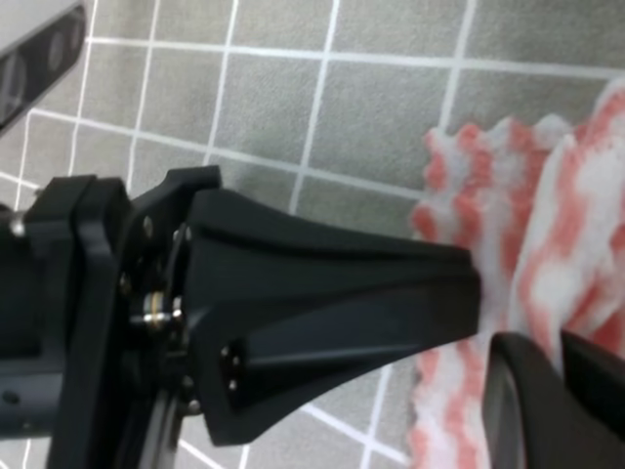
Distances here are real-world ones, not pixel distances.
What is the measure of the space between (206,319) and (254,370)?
0.026m

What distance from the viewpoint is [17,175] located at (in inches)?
12.63

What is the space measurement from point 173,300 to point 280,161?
8.9cm

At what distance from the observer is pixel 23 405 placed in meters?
0.131

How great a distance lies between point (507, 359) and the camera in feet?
0.319

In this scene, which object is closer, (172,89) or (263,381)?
(263,381)

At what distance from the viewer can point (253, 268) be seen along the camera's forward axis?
13.0 cm

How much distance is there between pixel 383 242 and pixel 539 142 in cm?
5.0

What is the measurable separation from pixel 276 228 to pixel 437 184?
56mm

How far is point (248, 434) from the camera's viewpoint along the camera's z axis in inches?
5.58

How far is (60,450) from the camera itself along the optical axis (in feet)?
0.336

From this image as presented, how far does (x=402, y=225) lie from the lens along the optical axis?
0.583 ft

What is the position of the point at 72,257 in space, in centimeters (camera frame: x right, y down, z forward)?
(-4.7, 0.1, 12.4)

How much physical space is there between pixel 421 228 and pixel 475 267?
0.023m

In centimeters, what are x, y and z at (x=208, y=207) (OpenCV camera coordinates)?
(-2.3, -1.1, 14.5)

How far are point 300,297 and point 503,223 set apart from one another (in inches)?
2.25

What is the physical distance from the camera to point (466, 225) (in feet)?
0.502

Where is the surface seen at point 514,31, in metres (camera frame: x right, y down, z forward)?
(0.056, -0.058, 0.159)

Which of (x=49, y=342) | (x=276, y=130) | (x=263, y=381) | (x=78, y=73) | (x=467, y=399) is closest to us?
(x=49, y=342)

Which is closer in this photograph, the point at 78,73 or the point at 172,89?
the point at 172,89

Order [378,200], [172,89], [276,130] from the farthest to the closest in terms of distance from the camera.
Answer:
[172,89], [276,130], [378,200]

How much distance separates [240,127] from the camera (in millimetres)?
220
